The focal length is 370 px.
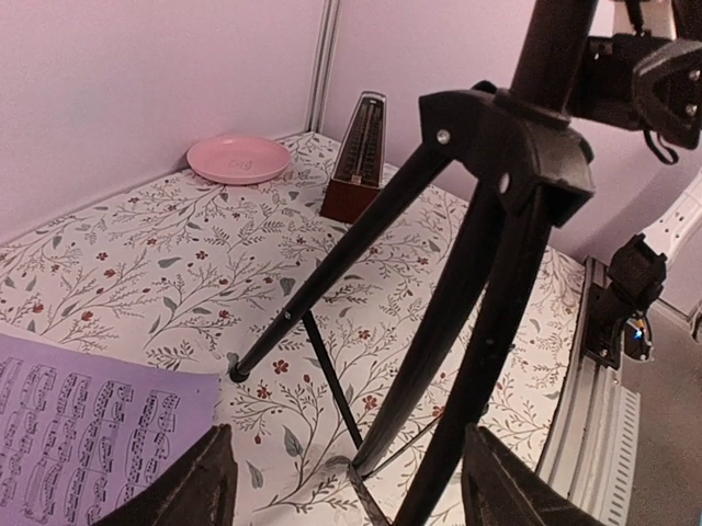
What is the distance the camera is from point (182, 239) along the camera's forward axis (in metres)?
0.49

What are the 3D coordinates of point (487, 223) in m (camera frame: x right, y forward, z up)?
(0.048, 0.123, 0.012)

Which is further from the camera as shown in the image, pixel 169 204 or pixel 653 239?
pixel 169 204

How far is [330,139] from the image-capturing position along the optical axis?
879 millimetres

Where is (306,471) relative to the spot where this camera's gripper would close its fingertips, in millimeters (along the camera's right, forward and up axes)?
(-35, 189, -130)

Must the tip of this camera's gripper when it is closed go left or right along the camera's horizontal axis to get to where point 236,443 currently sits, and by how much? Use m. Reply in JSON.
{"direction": "left", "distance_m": 0.098}

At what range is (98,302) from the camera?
1.218ft

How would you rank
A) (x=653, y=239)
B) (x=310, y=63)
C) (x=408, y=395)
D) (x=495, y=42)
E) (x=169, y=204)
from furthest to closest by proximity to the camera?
(x=310, y=63)
(x=495, y=42)
(x=169, y=204)
(x=653, y=239)
(x=408, y=395)

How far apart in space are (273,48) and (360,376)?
68.8 centimetres

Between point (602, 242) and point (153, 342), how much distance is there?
79.9 cm

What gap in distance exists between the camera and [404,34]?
2.315ft

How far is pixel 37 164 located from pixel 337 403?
0.55 m

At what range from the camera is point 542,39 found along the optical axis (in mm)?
92

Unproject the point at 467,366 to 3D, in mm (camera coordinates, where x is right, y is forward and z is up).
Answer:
(36, 105, -33)

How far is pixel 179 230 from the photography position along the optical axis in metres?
0.50

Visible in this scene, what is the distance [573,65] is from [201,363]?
37.5 cm

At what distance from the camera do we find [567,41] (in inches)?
3.47

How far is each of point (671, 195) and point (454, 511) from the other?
2.222 ft

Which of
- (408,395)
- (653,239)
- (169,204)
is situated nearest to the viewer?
(408,395)

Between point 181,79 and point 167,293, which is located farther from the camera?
point 181,79

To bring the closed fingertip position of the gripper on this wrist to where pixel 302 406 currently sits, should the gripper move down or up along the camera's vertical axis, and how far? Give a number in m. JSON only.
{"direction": "down", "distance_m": 0.088}

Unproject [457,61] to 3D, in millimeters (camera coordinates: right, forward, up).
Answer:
(225, 670, 401)

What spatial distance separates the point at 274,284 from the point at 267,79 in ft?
1.71

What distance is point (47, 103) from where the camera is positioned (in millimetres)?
395

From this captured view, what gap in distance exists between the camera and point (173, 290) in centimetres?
41.3

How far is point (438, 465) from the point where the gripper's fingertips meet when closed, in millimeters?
41
